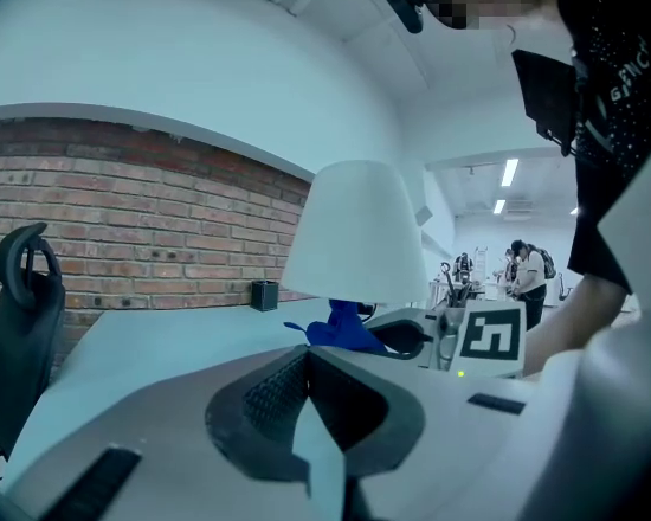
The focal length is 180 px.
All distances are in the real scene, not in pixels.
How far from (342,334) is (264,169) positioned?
2.839 ft

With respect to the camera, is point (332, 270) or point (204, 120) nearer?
point (332, 270)

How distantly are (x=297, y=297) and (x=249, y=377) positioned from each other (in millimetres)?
949

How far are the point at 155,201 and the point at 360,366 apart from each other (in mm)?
797

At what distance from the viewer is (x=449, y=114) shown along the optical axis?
152.7 centimetres

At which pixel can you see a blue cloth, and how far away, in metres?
[343,328], 0.208 metres

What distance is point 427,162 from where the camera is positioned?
172.6 centimetres

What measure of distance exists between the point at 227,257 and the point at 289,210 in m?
0.412

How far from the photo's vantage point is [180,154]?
20.16 inches

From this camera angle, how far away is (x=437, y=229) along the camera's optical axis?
3.070m

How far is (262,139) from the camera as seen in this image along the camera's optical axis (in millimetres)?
634

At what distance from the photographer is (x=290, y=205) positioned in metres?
0.929

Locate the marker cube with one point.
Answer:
[494, 336]

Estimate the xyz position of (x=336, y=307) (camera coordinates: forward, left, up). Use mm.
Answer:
(223, -15, -59)

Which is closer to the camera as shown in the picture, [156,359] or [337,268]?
[337,268]

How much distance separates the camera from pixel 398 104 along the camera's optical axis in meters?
1.861

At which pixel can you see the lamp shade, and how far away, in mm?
[358,236], 188 mm

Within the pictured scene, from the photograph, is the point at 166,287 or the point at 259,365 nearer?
the point at 259,365

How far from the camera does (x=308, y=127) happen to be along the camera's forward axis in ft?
2.662

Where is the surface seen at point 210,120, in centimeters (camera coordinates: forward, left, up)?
(46.9, 41.1, 52.0)
